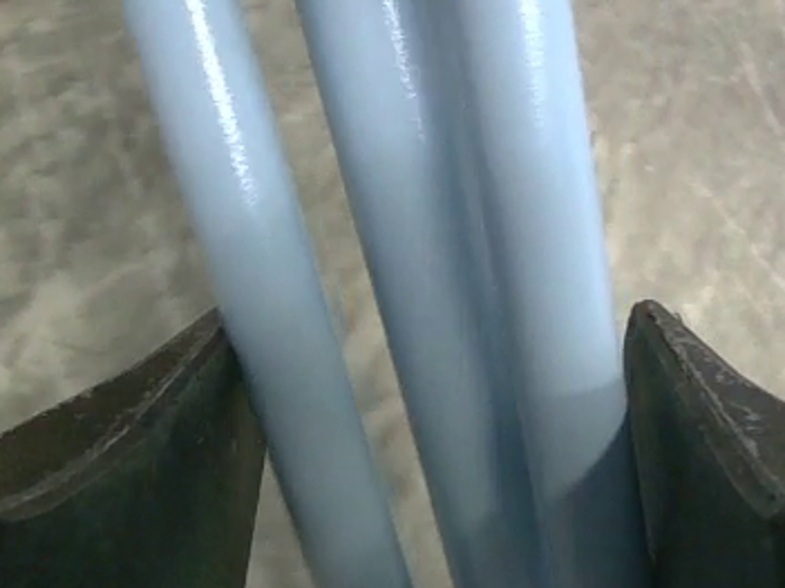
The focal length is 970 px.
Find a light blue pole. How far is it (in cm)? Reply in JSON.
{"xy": [180, 5], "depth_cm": 10.5}
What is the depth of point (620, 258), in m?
0.337
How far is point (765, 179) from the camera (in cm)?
41.9
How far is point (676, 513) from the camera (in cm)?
10.7
